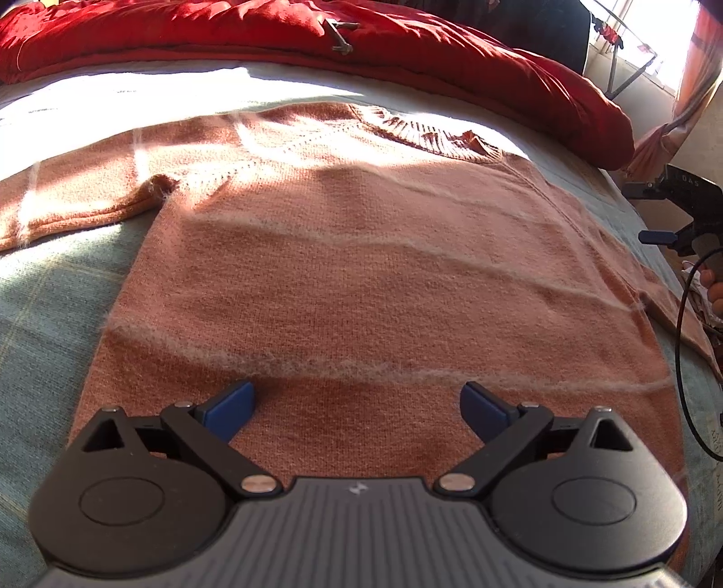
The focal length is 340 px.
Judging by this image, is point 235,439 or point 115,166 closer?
point 235,439

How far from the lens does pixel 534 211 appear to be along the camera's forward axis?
1.022 ft

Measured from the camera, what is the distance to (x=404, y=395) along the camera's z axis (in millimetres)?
159

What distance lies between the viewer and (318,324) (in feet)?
0.56

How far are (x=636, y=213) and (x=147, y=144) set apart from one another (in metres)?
0.92

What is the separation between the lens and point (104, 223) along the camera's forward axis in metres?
0.18

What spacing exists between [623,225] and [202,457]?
2.213 ft

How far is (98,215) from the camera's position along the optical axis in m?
0.18

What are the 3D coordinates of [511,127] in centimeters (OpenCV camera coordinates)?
(29.9, -34.5, 54.1)

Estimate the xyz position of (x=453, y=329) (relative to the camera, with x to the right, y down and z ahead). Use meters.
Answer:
(0.055, 0.014, 0.190)

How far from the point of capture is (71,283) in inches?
5.91

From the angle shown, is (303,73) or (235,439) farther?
(303,73)

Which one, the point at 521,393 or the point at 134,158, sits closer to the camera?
the point at 521,393

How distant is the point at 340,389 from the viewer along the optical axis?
0.501ft

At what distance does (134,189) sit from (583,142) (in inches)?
33.25

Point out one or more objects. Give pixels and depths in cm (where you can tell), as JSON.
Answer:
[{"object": "salmon-orange knit sweater", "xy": [361, 271], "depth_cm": 19.7}, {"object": "black cable", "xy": [677, 366]}]

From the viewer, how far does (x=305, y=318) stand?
0.17 metres

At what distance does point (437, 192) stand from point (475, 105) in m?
0.44
